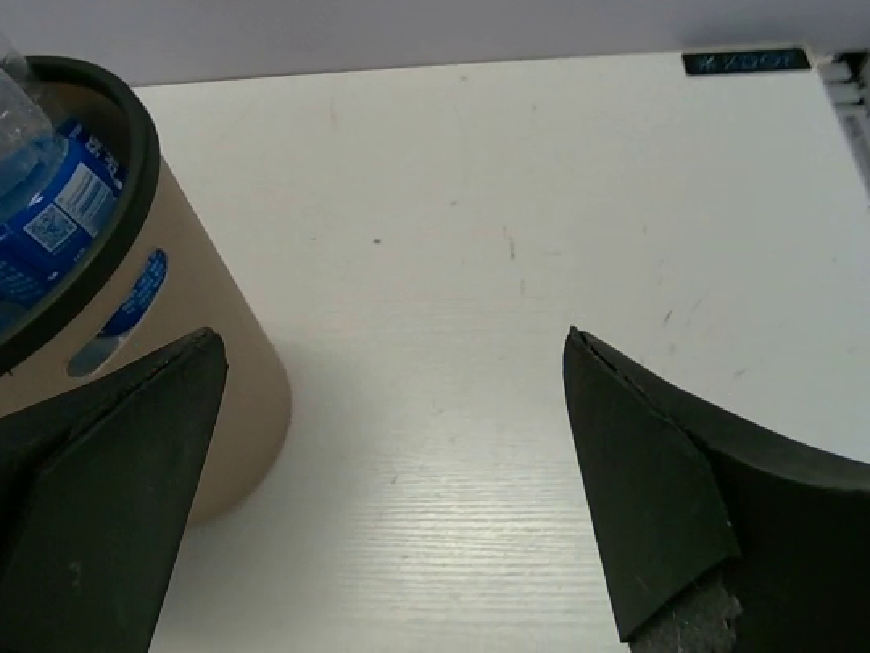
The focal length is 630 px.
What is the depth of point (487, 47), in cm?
61.8
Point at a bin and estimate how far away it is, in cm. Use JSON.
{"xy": [20, 370], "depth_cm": 22.1}
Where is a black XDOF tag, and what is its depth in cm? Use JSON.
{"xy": [764, 60], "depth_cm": 58.1}
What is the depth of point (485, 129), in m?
0.581
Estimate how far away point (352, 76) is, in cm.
64.7
